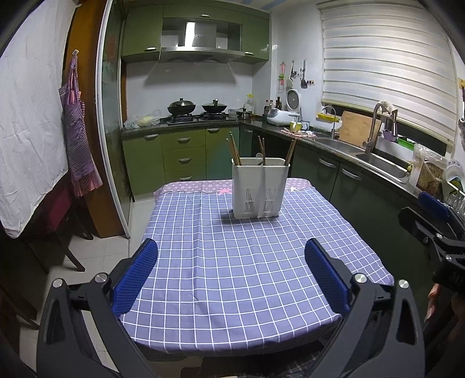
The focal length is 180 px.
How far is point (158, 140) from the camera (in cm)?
164.0
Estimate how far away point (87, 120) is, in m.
0.849
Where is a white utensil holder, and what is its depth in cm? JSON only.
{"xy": [259, 187], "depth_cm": 45.1}
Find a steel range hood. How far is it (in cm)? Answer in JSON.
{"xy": [196, 45], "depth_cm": 149.1}
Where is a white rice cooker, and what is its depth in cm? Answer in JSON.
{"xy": [276, 117], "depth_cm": 161.6}
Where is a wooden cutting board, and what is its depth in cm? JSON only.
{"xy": [354, 131], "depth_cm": 116.3}
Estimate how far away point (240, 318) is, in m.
0.247
